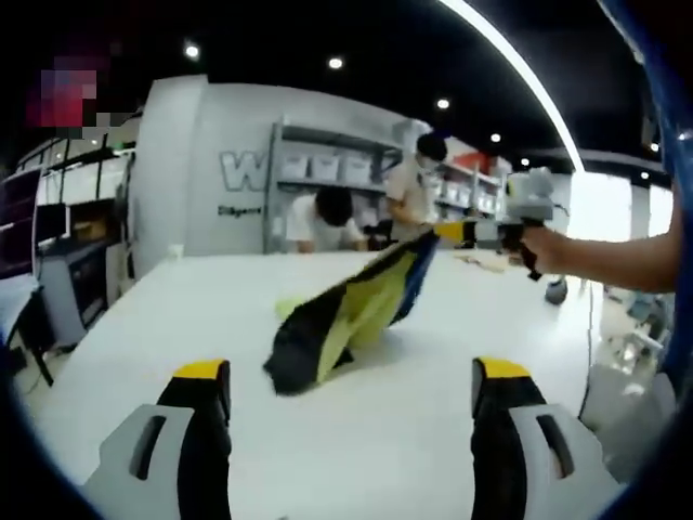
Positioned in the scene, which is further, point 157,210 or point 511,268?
point 157,210

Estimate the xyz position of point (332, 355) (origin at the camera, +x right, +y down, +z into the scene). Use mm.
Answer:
(-28, 141, 323)

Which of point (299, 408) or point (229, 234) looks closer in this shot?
point (299, 408)

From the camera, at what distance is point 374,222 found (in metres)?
2.838

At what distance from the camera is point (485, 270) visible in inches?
43.09

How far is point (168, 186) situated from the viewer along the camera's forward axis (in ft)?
5.667

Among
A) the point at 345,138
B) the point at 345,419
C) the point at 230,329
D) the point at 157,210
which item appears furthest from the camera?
the point at 345,138

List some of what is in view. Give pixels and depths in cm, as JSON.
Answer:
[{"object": "table", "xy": [378, 433], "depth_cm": 21.8}, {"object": "garment", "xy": [347, 314], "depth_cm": 33.6}]

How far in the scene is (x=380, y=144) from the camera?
2520mm

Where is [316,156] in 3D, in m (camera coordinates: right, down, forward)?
(-0.354, -1.052, 2.145)

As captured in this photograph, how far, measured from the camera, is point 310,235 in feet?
4.382

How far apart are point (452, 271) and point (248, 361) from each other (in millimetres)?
952

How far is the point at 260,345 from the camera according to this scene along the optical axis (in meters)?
0.377

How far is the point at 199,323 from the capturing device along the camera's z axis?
40.5 centimetres

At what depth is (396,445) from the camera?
19.9cm

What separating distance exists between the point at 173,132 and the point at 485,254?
10.457 ft

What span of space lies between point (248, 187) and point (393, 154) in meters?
1.951

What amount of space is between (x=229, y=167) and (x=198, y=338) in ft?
8.124
